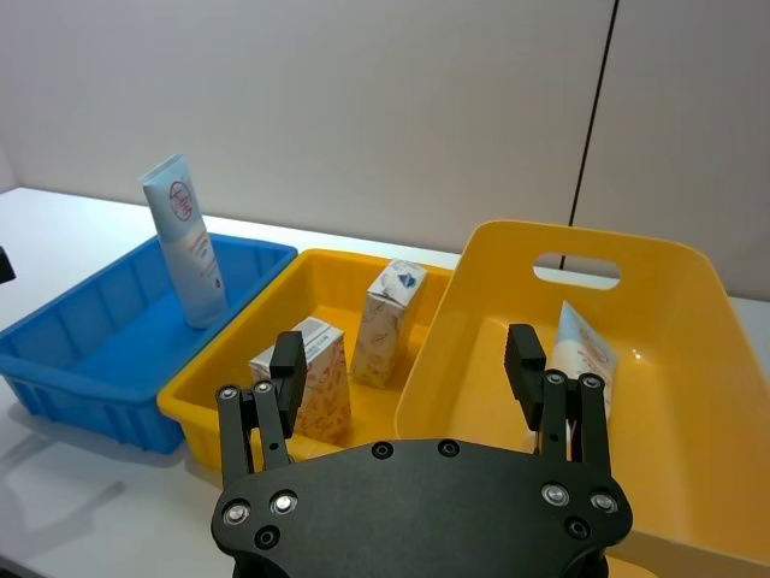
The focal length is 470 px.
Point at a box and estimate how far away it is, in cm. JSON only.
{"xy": [391, 294], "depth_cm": 37.3}
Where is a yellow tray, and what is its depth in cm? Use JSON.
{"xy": [691, 400], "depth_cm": 35.2}
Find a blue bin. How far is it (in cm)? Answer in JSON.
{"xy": [87, 361], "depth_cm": 45.6}
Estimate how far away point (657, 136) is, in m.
0.45
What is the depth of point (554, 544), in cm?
9.4
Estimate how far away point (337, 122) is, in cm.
56.0
